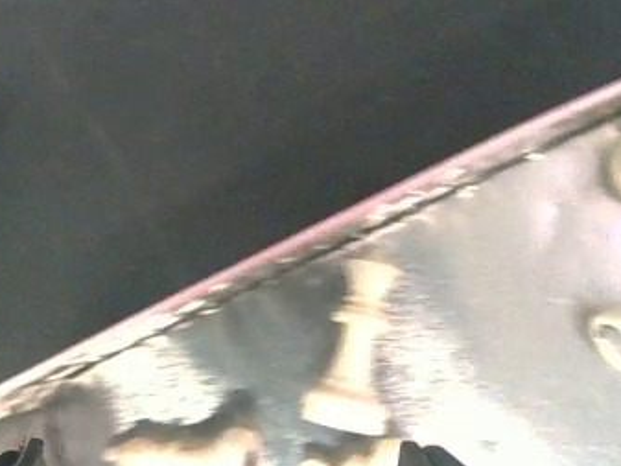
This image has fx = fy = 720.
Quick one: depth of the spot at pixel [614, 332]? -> 17.0cm
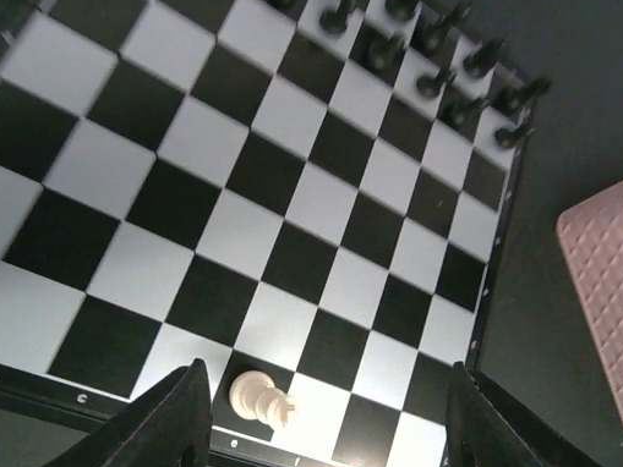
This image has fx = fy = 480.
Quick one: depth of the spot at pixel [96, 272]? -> 18.9cm
